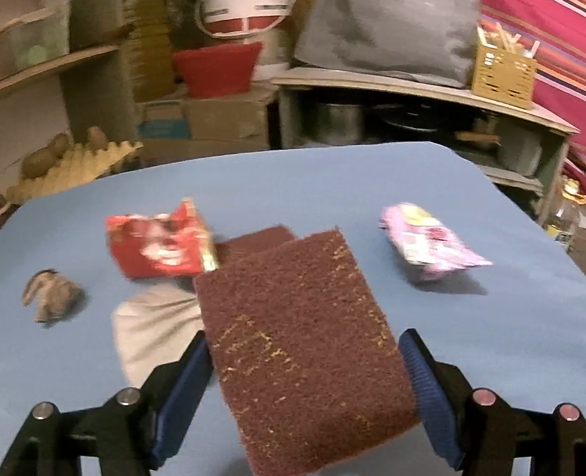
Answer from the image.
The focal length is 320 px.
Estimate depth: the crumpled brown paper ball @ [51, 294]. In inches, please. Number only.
7.9
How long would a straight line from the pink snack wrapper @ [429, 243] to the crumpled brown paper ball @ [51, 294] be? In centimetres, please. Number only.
29.9
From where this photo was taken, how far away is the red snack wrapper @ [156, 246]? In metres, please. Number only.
0.220
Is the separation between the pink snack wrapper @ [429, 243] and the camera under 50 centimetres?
yes
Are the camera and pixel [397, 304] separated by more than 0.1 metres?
yes
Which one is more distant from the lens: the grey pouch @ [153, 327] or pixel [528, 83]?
pixel [528, 83]
